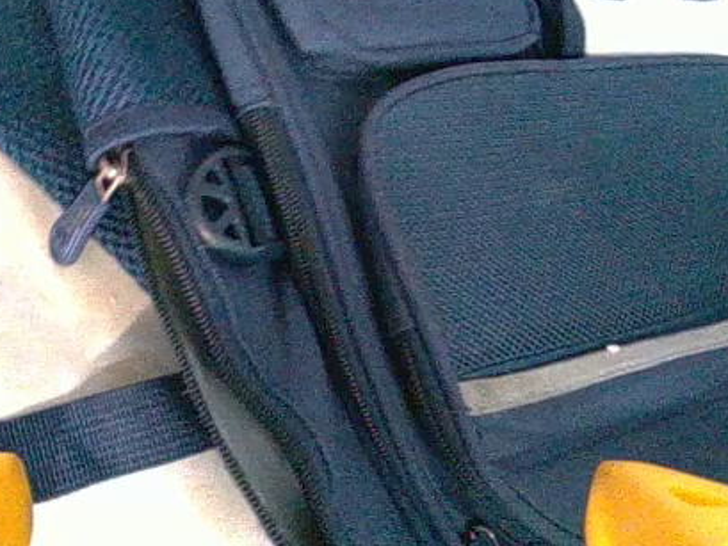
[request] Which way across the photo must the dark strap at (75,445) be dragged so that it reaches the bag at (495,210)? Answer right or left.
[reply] right
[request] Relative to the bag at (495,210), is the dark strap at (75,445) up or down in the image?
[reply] down
